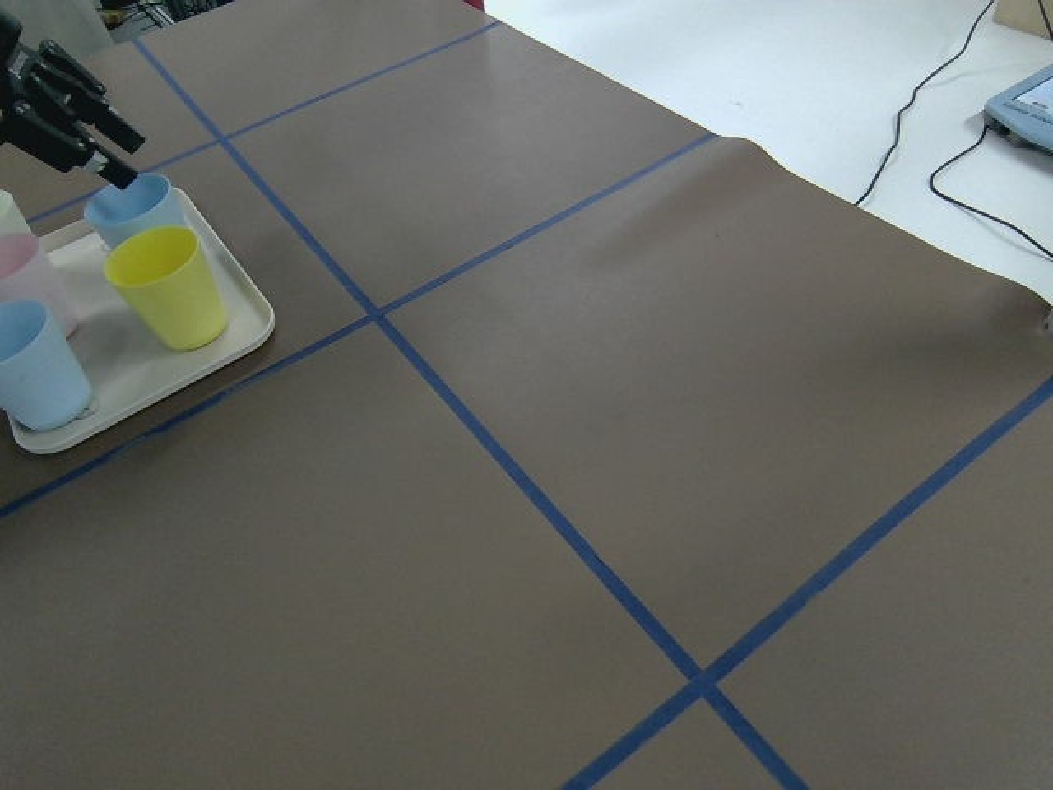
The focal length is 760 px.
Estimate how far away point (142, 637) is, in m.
0.481
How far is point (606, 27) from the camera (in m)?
1.201
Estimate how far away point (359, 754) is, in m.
0.419
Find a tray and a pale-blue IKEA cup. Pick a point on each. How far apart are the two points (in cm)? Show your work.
Tray: pixel (134, 371), depth ≈ 64.4 cm
Pale-blue IKEA cup: pixel (140, 206), depth ≈ 69.6 cm
Difference across the image ≈ 15.4 cm
Depth difference = 69.6 − 64.4 = 5.2 cm
Distance = √(difference across the image² + depth difference²) = √(15.4² + 5.2²) = 16.3 cm
